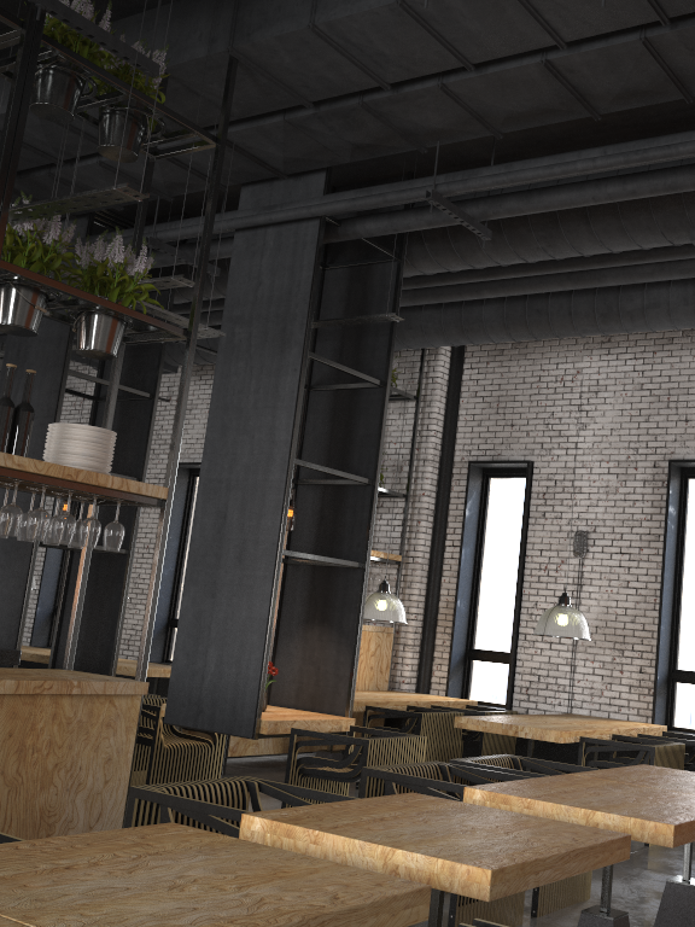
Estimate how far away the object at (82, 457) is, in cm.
550.9
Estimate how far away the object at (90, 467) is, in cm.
549.9
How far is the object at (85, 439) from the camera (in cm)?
552.2
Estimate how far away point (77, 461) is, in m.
5.485
